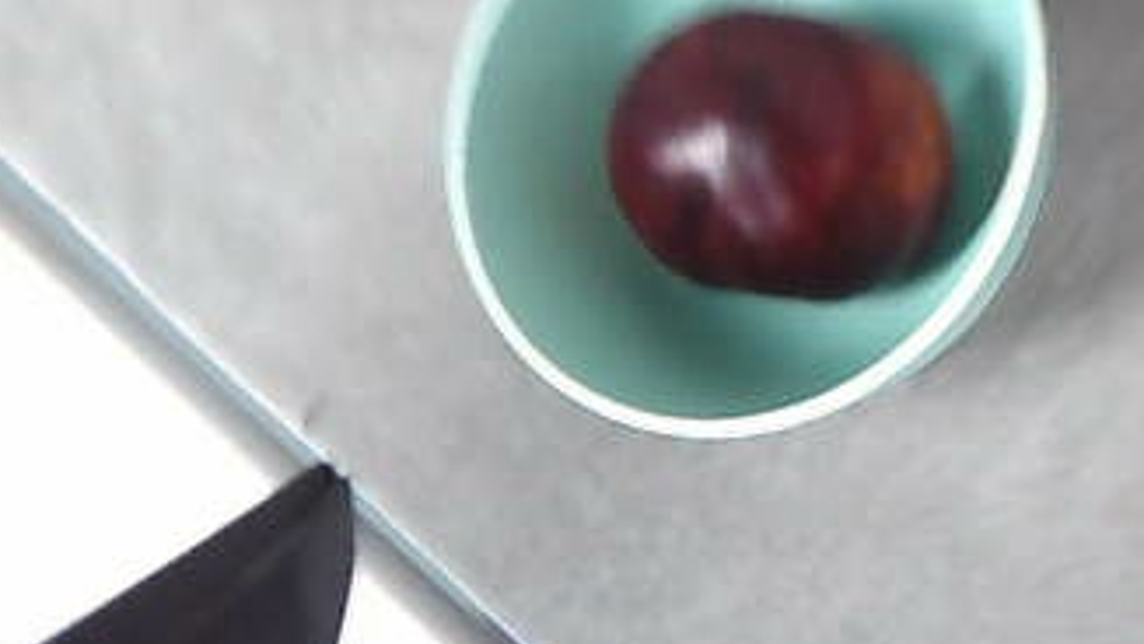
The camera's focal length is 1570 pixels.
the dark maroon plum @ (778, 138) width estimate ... 64 mm
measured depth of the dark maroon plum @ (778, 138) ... 274 mm
